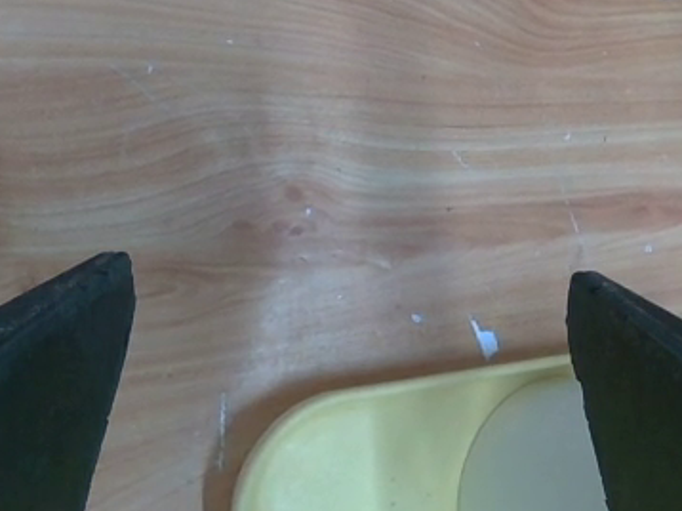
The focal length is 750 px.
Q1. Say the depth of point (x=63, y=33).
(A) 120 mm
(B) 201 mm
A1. B

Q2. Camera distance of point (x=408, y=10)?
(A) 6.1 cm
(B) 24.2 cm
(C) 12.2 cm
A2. B

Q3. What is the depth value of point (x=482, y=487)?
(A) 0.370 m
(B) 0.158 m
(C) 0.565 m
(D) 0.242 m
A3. D

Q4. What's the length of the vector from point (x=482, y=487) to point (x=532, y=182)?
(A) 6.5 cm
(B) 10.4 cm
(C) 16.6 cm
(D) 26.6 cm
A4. B

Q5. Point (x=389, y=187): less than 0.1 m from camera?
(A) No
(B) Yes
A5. A

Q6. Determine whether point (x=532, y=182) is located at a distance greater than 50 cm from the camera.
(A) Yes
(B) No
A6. B

